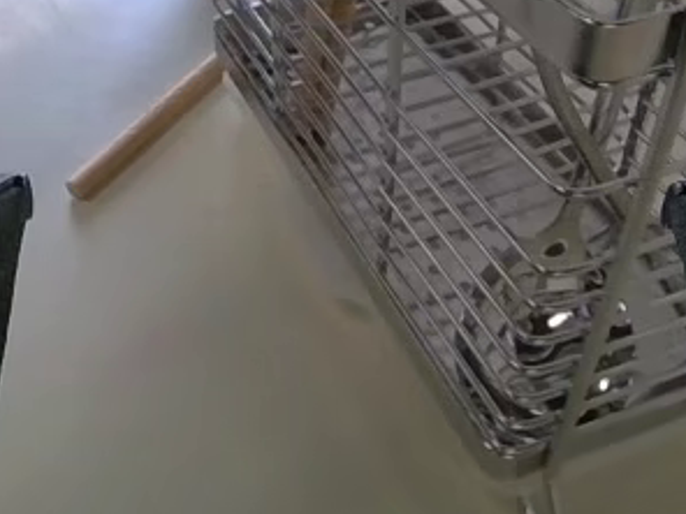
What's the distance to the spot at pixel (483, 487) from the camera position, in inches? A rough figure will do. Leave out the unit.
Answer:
10
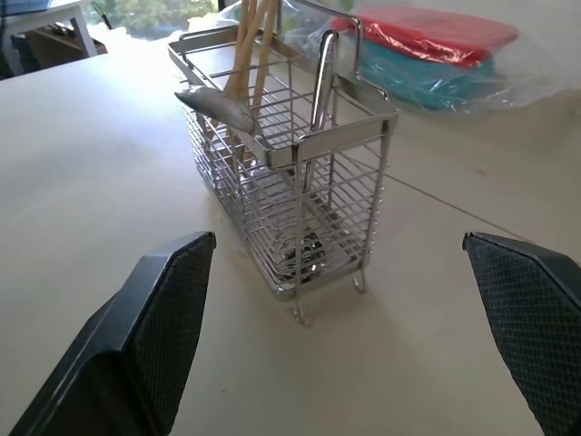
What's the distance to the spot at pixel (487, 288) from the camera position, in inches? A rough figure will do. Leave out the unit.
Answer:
4
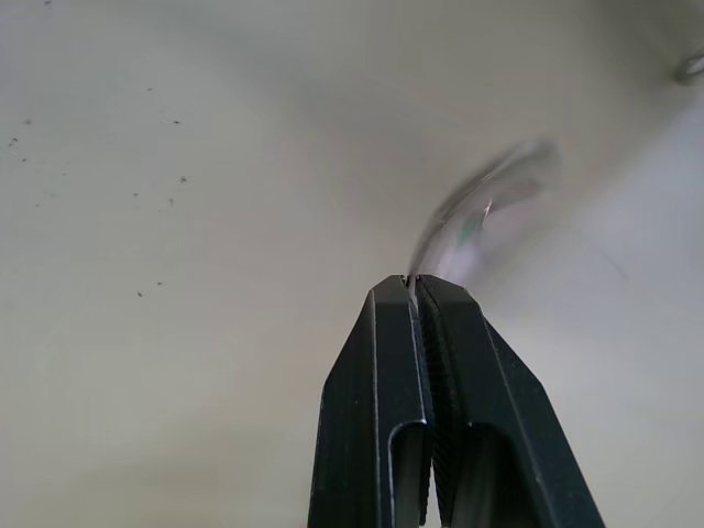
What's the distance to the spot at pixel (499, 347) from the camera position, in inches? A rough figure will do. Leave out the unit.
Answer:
3
